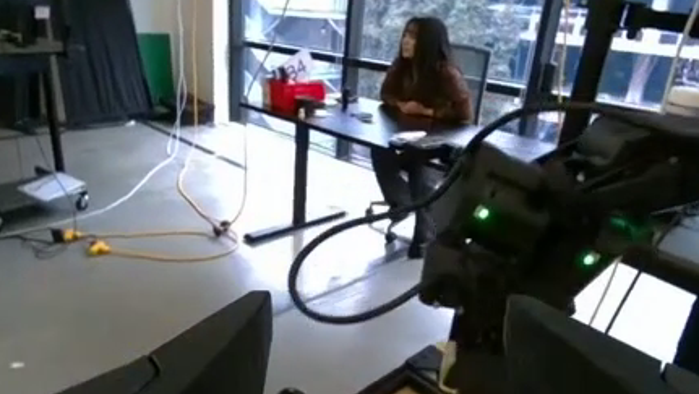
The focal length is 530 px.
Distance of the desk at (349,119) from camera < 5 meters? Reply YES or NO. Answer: YES
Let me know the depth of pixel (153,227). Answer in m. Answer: 3.0
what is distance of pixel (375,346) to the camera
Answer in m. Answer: 2.2
